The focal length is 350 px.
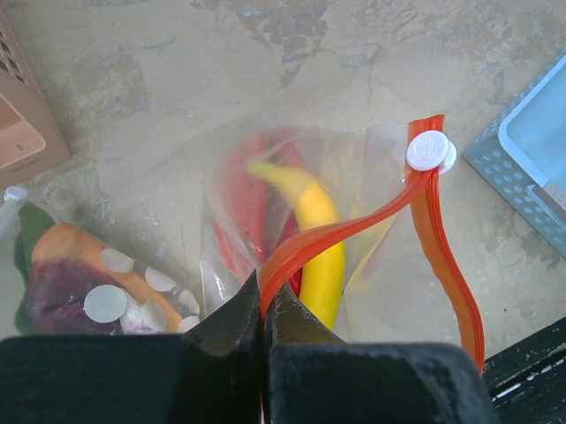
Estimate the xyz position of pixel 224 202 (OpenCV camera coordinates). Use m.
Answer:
(-0.068, -0.013, 0.368)

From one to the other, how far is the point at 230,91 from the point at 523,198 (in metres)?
0.328

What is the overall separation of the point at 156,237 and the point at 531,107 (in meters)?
0.444

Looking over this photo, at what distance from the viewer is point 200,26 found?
0.387 metres

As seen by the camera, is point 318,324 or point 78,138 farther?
point 78,138

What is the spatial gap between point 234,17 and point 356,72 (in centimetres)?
15.3

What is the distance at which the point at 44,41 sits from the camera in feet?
1.242

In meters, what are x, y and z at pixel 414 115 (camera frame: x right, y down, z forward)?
(0.143, -0.112, 0.385)

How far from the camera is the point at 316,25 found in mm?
391

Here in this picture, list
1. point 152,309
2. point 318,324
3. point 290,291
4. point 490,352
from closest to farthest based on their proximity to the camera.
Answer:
1. point 318,324
2. point 290,291
3. point 152,309
4. point 490,352

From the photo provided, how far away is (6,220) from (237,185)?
20.1cm

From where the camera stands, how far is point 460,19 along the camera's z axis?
1.307ft

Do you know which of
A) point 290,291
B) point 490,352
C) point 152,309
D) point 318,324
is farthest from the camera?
point 490,352

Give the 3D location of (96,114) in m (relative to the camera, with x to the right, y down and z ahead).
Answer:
(-0.209, -0.110, 0.373)

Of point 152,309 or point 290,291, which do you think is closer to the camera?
point 290,291

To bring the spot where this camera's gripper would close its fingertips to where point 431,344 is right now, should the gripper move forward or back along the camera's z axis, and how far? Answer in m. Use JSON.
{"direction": "back", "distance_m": 0.115}

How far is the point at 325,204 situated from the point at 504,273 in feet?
0.732

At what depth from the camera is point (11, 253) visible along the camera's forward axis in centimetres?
27.3

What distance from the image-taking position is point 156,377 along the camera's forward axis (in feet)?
0.100

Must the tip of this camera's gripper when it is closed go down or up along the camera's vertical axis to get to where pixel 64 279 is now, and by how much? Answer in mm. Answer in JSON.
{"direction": "down", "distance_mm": 26}

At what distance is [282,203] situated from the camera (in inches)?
13.49

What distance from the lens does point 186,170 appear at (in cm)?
37.1

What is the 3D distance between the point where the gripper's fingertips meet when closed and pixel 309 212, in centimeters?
17.0

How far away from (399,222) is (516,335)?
175 millimetres

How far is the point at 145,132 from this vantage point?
37.3cm

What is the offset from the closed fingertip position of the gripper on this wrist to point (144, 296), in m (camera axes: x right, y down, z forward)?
(-0.113, 0.044, 0.143)
